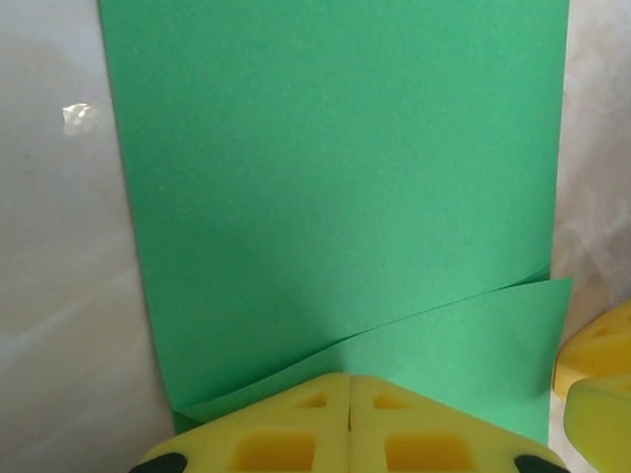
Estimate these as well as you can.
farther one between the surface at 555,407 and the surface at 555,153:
the surface at 555,407
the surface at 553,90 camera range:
4.5 inches
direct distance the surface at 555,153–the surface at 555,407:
2.9 inches
